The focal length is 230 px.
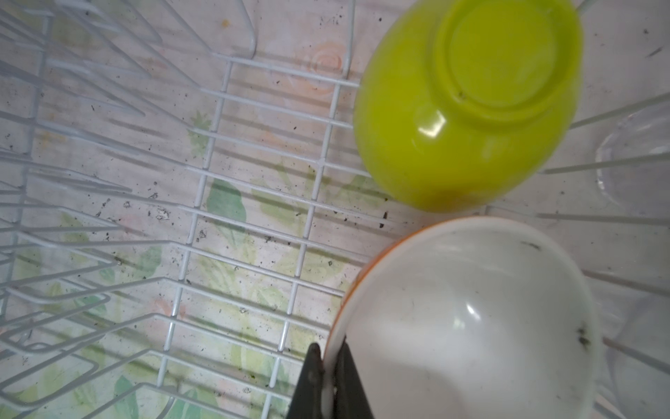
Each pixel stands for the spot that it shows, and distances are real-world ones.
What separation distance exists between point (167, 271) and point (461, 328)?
0.22 metres

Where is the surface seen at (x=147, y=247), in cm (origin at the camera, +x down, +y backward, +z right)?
(2.0, -19.6, -15.1)

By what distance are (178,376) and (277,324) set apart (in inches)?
3.82

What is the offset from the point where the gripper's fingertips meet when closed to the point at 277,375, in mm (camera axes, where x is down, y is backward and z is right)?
(65, -93, -39)

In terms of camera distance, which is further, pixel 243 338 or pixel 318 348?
pixel 243 338

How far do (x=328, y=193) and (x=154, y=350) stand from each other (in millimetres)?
190

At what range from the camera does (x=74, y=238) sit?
203 mm

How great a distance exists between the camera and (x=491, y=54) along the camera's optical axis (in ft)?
0.30

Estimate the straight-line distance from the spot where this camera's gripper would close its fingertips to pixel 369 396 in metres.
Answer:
0.05

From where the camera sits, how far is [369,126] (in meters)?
0.12

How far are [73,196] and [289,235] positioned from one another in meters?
0.19

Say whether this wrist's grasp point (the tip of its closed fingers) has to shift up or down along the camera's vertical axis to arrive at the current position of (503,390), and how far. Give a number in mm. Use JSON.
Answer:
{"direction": "down", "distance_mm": 26}

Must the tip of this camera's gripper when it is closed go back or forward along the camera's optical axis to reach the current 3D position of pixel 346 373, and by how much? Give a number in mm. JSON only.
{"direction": "back", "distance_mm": 20}

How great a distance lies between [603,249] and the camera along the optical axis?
162 millimetres

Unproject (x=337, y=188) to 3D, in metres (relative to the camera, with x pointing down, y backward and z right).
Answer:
(-0.023, -0.178, 0.007)

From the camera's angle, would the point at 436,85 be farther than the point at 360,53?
No

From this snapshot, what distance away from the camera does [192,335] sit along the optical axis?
0.637 ft

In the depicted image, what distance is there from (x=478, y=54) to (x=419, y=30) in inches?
1.04

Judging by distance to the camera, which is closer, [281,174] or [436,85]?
[436,85]

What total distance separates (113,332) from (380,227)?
0.24m

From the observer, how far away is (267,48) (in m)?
0.18

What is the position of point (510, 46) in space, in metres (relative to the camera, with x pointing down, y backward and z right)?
(-0.063, -0.090, 0.070)

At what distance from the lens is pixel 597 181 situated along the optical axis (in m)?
0.16

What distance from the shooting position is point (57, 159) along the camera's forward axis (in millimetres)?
202

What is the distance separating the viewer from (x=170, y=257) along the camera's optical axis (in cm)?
19.4
